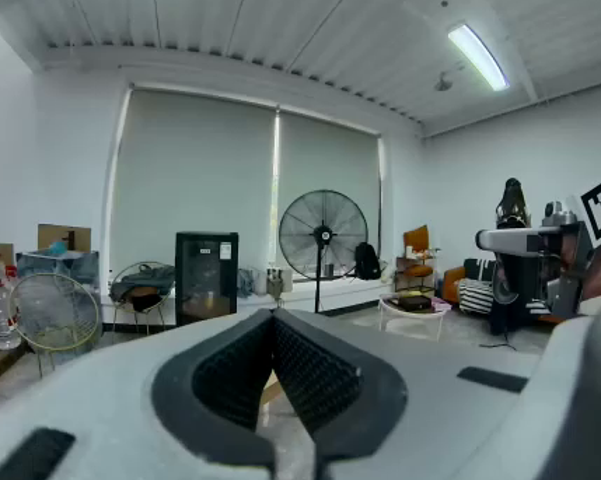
Would you say the spot at (222,51) lies more than 3.2 m from where the camera is? True or false? Answer: False
If you stretched a string from the spot at (206,198) straight to the spot at (153,39), how long would it be? Measure in metres. Answer: 1.82 m
How far does the spot at (206,198) lie from the point of view of this shot? Measure in metres. Answer: 2.06 m
